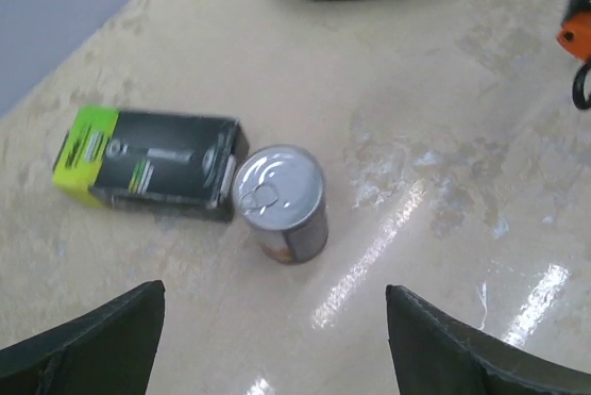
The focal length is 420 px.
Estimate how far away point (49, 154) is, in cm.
49.6
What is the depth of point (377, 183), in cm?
43.7
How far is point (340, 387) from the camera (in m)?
0.37
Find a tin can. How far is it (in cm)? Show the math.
Position in the image: (280, 184)
Edges: (237, 207), (324, 201)
Size in pixels = √((324 - 237)² + (207 - 201)²) = 87 px
Physical size ≈ 6.9 cm
Distance = focal length × physical size / size in pixels = 420 × 6.9 / 87 = 33.3 cm
